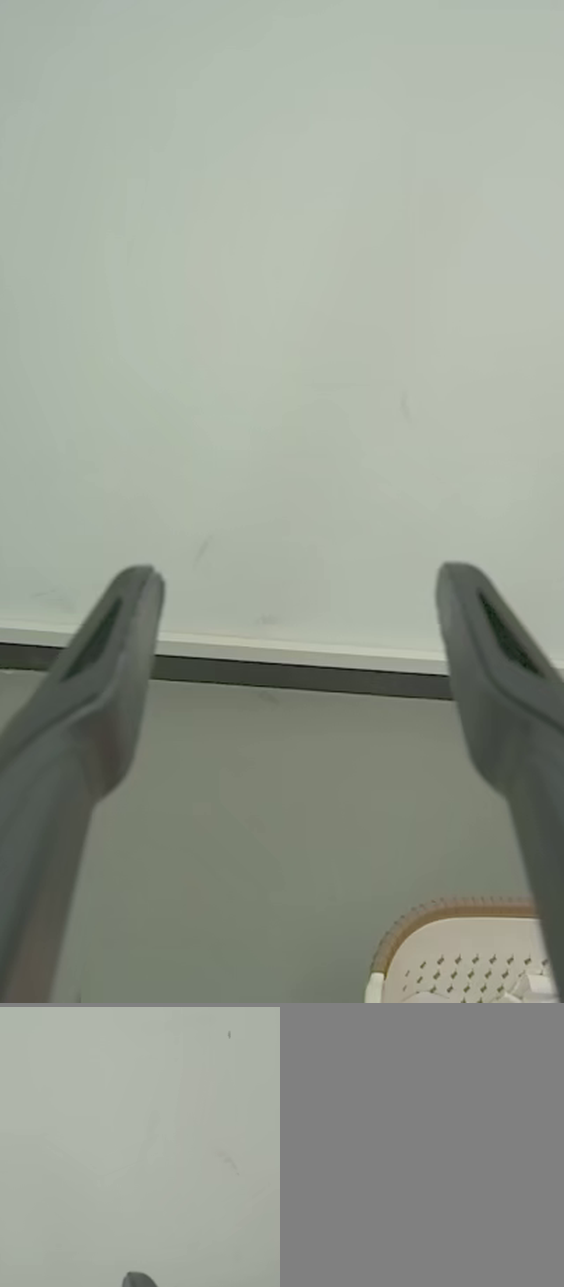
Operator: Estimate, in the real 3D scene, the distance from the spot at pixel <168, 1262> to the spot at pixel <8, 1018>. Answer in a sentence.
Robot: I'd say 43.0 cm.
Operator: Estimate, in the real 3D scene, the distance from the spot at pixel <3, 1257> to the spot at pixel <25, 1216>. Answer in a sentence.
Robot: I'd say 8.7 cm.
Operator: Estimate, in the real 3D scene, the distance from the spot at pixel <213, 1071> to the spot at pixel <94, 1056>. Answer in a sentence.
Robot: I'd say 15.9 cm.
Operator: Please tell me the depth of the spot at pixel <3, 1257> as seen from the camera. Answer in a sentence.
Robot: That's 70.6 cm.
